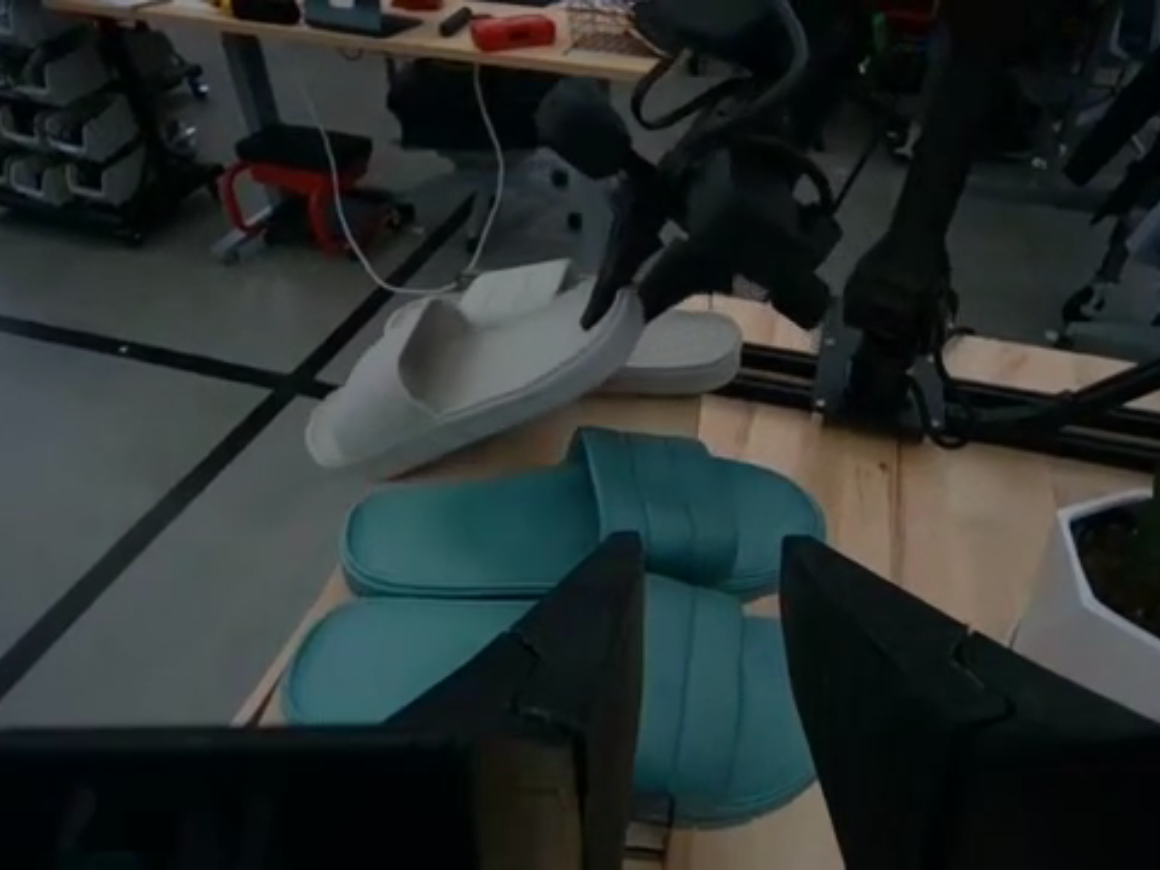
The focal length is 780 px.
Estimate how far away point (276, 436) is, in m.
1.967
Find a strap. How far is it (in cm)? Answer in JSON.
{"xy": [660, 486], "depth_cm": 41.1}
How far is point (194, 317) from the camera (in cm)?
235.2
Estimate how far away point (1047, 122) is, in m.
2.595
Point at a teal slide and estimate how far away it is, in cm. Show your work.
Position in the image: (472, 540)
Endpoints: (351, 513), (820, 513)
Apparent span = 820 - 351 = 469 px
Physical span: about 26.5 cm
Distance from the camera = focal length * physical span / apparent span = 780 * 26.5 / 469 = 44.1 cm
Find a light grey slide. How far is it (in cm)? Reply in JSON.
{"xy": [455, 378], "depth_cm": 49.2}
